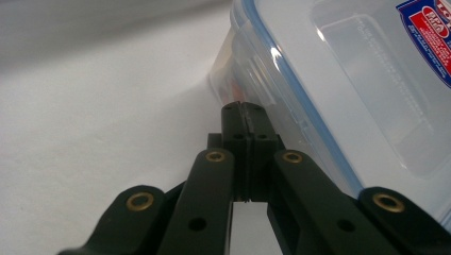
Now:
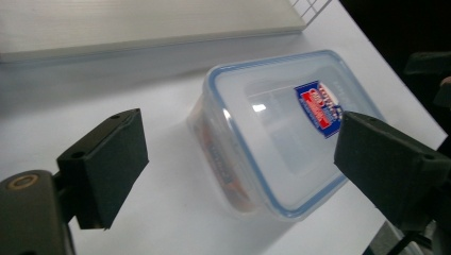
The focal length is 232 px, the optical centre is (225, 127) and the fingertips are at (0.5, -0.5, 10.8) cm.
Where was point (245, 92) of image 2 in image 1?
[311, 19]
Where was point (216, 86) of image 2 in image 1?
[258, 10]
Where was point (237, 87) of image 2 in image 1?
[296, 10]
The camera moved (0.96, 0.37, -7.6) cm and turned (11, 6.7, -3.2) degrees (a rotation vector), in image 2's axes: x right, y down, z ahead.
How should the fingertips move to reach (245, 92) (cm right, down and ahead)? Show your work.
Match in image 1: (311, 19)
Lens distortion: small
With the camera's turn undone = (311, 19) rotated by (-11, -6.7, 3.2) degrees = (281, 76)
Shift in x = 281 - 245 = 36 px
Pixels from centre = 281 - 225 = 56 px
Depth = (focal length × move right - pixels from centre × move ahead) / shift = (232 × 0.96 - 56 × (-7.6)) / 36 = (222.72 - (-425.6)) / 36 = 648.32 / 36 = 18.0 cm
Right of the camera = (x - centre x) × depth / focal length = (245 - 225) × 18.0 / 232 = 1.6 cm
Down from the camera = (y - centre y) × depth / focal length = (92 - 127) × 18.0 / 232 = -2.7 cm
Offset = (right, down, depth) - fingertips = (1.6, -2.7, 18.0) - (0.5, -0.5, 10.8) = (1.1, -2.2, 7.2) cm
Would the fingertips close on that exact spot? no
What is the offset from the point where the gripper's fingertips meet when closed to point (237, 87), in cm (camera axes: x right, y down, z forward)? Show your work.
Match in image 1: (296, 10)
Lens distortion: small
With the camera's turn undone = (296, 10) rotated by (-11, -6.7, 3.2) degrees = (268, 67)
Shift in x = 268 - 237 = 31 px
Pixels from centre = 268 - 225 = 43 px
Depth = (focal length × move right - pixels from centre × move ahead) / shift = (232 × 0.96 - 43 × (-7.6)) / 31 = (222.72 - (-326.8)) / 31 = 549.52 / 31 = 17.7 cm
Right of the camera = (x - centre x) × depth / focal length = (237 - 225) × 17.7 / 232 = 0.9 cm
Down from the camera = (y - centre y) × depth / focal length = (87 - 127) × 17.7 / 232 = -3.1 cm
Offset = (right, down, depth) - fingertips = (0.9, -3.1, 17.7) - (0.5, -0.5, 10.8) = (0.4, -2.6, 6.9) cm
Would the fingertips close on that exact spot? no
